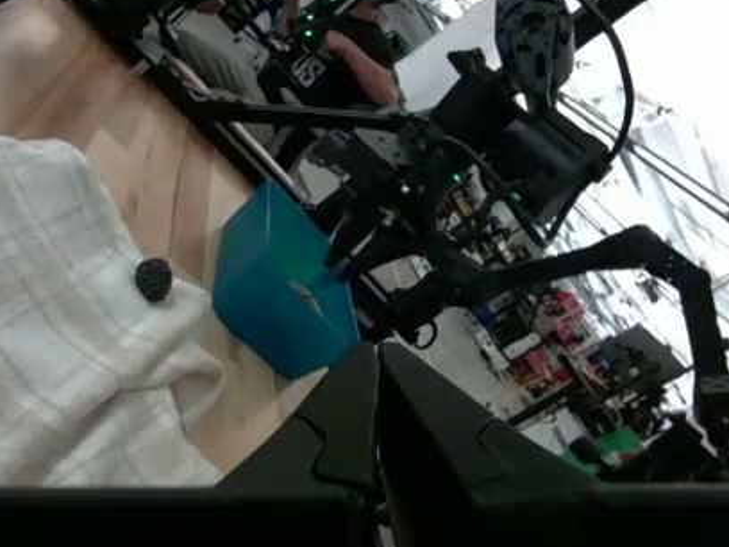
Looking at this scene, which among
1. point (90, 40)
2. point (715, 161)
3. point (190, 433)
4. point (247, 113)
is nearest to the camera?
point (190, 433)

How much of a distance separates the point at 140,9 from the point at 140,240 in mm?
371

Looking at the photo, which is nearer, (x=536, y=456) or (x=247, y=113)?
(x=536, y=456)

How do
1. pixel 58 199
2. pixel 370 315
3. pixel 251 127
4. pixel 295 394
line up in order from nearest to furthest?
pixel 58 199 → pixel 295 394 → pixel 251 127 → pixel 370 315

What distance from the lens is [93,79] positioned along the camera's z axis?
55.2 cm

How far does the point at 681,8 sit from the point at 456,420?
4.142 m

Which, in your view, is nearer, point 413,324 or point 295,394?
point 295,394

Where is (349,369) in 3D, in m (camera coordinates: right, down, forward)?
(-0.003, 0.015, 0.091)

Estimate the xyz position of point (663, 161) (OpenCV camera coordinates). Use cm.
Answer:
(210.4, -78.7, 418.9)

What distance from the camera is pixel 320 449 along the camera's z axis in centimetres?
6.5

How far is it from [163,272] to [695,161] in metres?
4.401

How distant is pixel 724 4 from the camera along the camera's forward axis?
3186mm

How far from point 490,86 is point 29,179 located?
1.069 feet

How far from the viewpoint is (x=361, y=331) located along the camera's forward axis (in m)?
0.972

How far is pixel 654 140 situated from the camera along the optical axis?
416.5cm

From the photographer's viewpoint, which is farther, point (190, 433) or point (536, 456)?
point (190, 433)

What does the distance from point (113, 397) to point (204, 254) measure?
25.4 centimetres

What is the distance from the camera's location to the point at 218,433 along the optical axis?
381 millimetres

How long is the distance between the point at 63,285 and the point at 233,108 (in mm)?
502

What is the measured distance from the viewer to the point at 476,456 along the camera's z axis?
6.5 cm

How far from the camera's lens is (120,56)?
0.655 metres

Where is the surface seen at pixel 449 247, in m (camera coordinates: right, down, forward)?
(0.066, -0.020, 0.464)

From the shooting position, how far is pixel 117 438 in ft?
0.909
